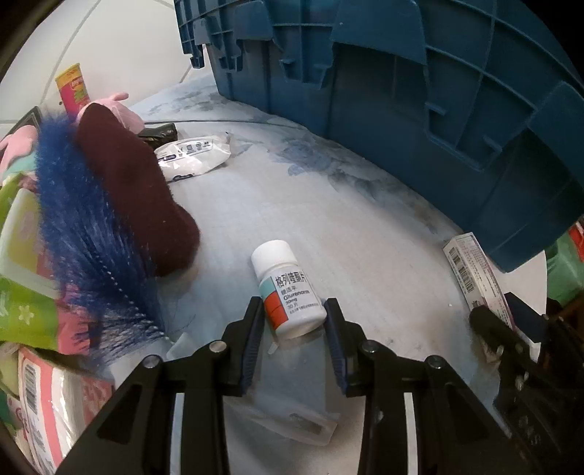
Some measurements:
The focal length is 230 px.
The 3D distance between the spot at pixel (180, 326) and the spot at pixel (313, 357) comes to 0.080 m.
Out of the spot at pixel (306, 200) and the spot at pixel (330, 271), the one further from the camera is the spot at pixel (306, 200).
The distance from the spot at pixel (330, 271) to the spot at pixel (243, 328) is 0.069 m.
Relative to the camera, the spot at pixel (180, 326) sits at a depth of 0.116 m.
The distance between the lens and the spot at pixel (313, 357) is 0.110 m.
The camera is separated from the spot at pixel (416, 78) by 0.102 m.
